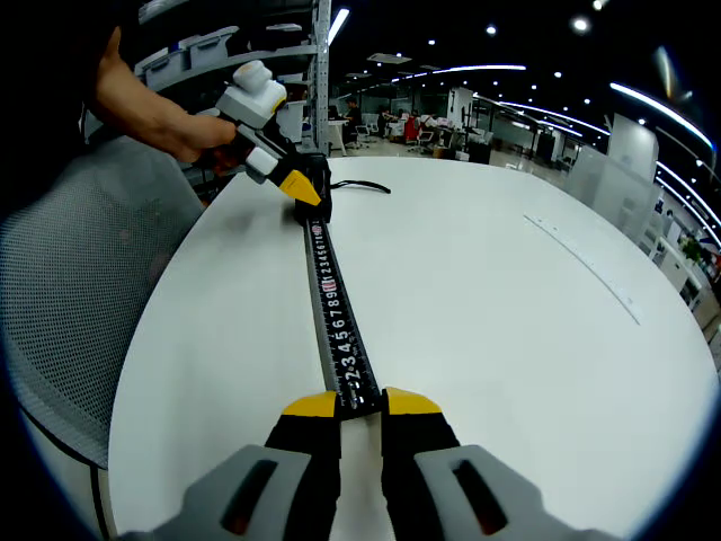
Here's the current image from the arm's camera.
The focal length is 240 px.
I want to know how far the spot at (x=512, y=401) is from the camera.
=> I'd say 4.9 inches.
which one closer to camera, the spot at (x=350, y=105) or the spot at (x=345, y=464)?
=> It's the spot at (x=345, y=464).
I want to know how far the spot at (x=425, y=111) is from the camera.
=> It's 195.8 inches away.
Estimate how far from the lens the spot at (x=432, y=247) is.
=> Approximately 10.4 inches.
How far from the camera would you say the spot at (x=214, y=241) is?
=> Looks like 10.6 inches.
